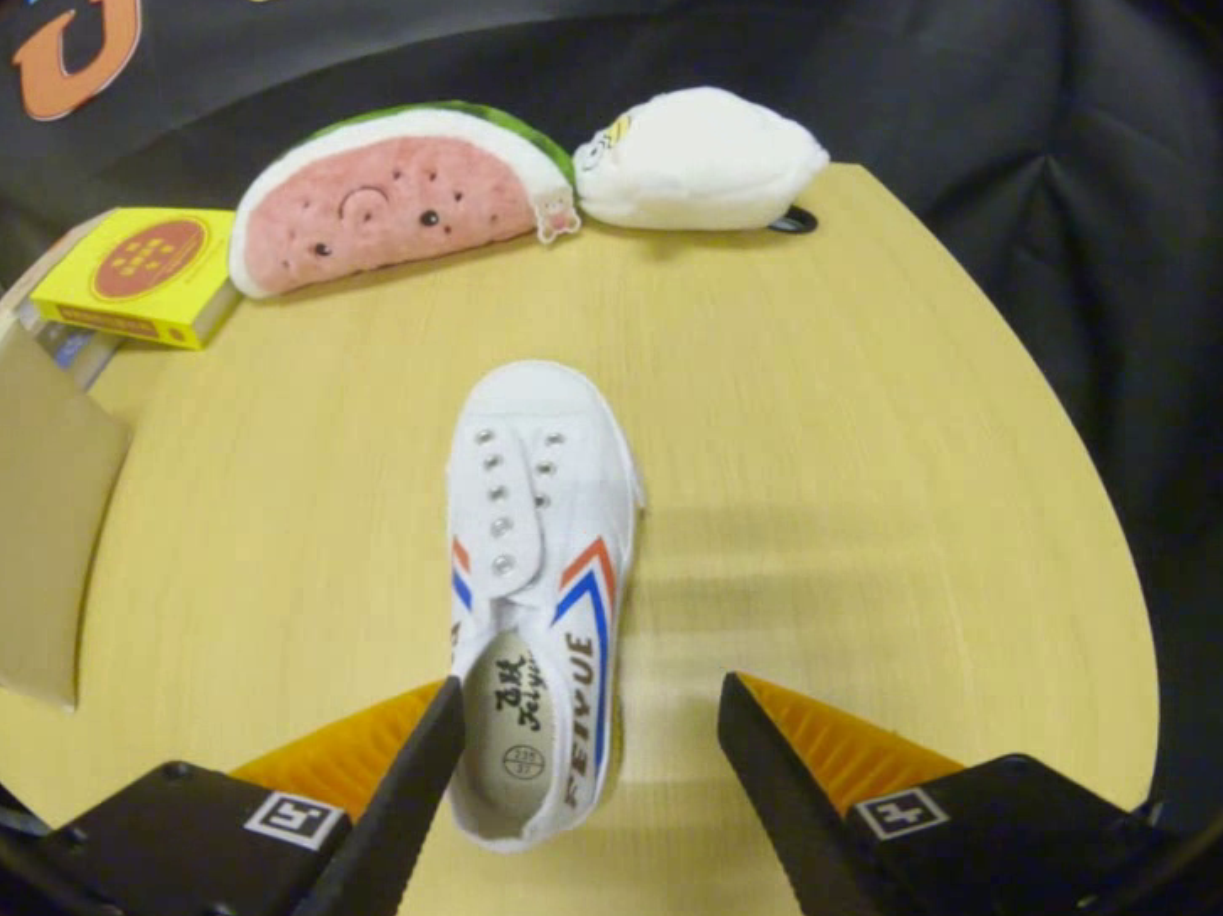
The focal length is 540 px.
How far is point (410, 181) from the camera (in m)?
0.33
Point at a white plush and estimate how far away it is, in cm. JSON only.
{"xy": [698, 157], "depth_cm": 31.7}
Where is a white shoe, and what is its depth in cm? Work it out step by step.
Pixel: (534, 591)
Opposite edges: (452, 606), (619, 606)
Size in the image = 619 - 452 = 167 px
True size ≈ 5.7 cm
Depth = focal length * true size / size in the image = 540 * 5.7 / 167 = 18.4 cm
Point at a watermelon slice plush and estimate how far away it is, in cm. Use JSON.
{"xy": [393, 196], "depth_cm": 33.4}
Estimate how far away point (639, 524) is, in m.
0.24
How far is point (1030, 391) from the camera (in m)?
0.28
